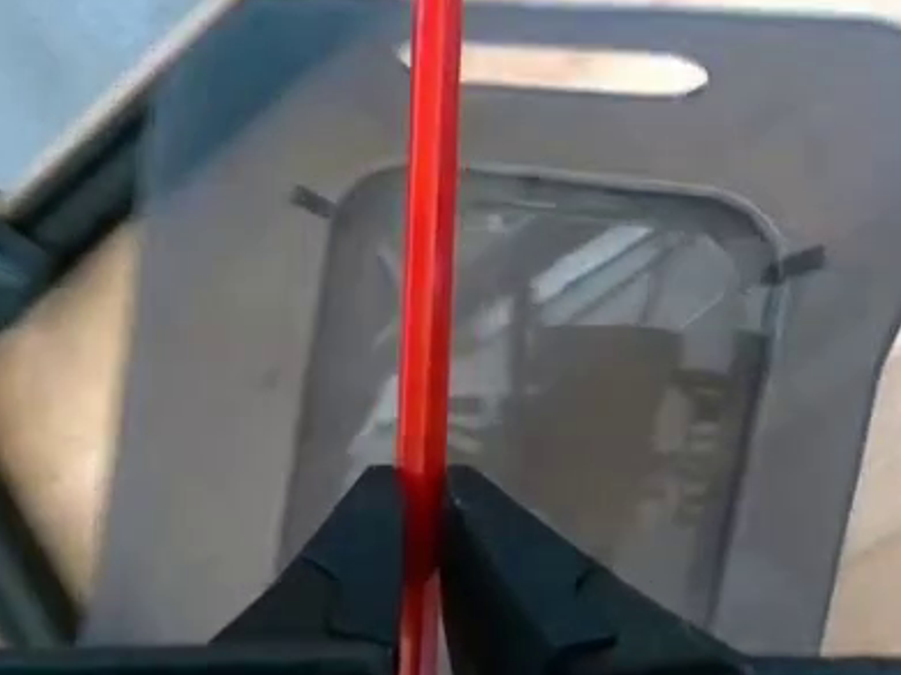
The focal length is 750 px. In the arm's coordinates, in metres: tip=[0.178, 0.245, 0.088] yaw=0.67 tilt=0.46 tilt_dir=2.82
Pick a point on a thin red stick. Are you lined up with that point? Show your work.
Thin red stick: pixel (427, 231)
Where the gripper would land: (496, 458)
Offset right in the picture ≈ 0.004 m
Offset up in the picture ≈ 0.037 m
Picture right, in the arm's axes = (cos(yaw), sin(yaw)) = (cos(0.67), sin(0.67)) = (0.784, 0.621)
Picture up, in the arm's axes = (-sin(yaw), cos(yaw)) = (-0.621, 0.784)
Move = offset right × picture right + offset up × picture up = 0.004 × (0.784, 0.621) + 0.037 × (-0.621, 0.784) = (-0.020, 0.031) m
Goal = tip + move = (0.178, 0.245) + (-0.020, 0.031) = (0.158, 0.276) m
Length of the move = √((-0.020)² + 0.031²) = 0.037 m
Lined up (within 0.02 m)? 0.037 ≥ 0.02, so no
